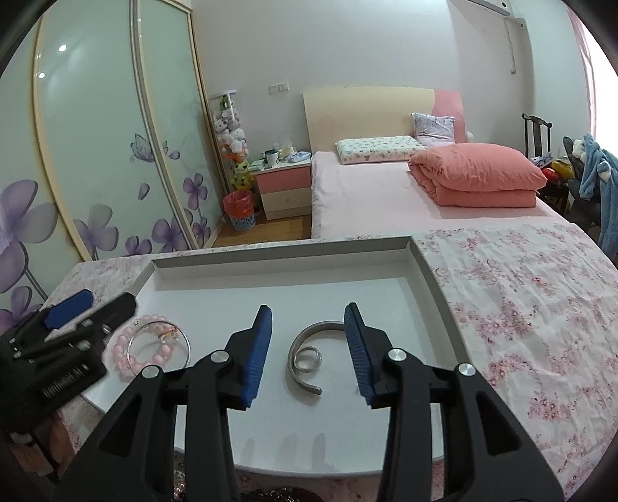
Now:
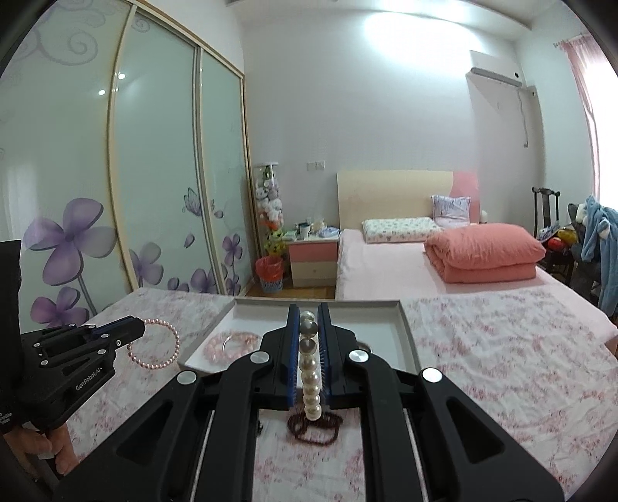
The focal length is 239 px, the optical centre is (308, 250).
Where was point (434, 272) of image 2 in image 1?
[424, 193]
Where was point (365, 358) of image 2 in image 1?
on the gripper
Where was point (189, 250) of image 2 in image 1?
[144, 202]
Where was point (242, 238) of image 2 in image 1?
[205, 176]
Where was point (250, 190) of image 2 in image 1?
[209, 124]
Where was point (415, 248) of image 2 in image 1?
[398, 167]
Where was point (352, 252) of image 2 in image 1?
[327, 175]
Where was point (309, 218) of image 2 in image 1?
[276, 144]
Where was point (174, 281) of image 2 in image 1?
[132, 240]
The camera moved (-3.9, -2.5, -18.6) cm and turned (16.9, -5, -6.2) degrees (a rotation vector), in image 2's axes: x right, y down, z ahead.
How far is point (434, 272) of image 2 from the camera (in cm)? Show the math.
Match in image 1: (424, 193)
Lens distortion: too large to triangulate
Depth by eye ~ 124.3 cm
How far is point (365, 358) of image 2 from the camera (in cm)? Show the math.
Match in image 1: it moves with the camera, so can't triangulate
Depth by eye ~ 7.5 cm
